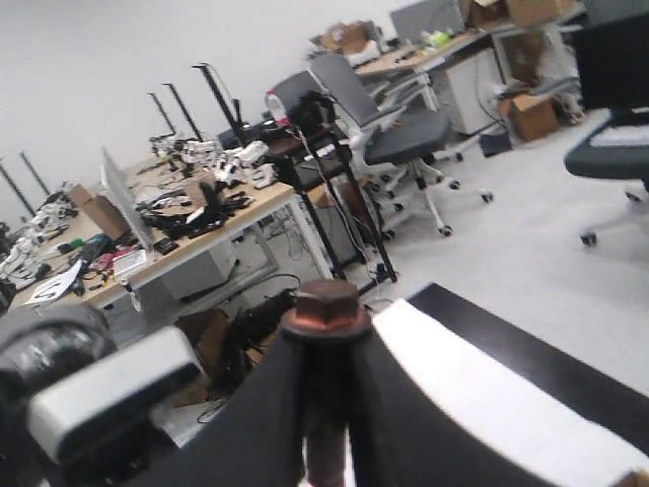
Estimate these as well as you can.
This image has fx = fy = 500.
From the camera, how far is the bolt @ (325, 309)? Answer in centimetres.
About 10 cm.

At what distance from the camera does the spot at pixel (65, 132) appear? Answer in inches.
Maybe 180 in.

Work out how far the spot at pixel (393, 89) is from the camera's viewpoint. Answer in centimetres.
Somewhere near 320 cm.

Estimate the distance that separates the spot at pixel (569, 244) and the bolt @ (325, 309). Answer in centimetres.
approx 234 cm

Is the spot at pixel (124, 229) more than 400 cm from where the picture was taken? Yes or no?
no

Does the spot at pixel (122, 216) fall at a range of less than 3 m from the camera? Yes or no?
yes

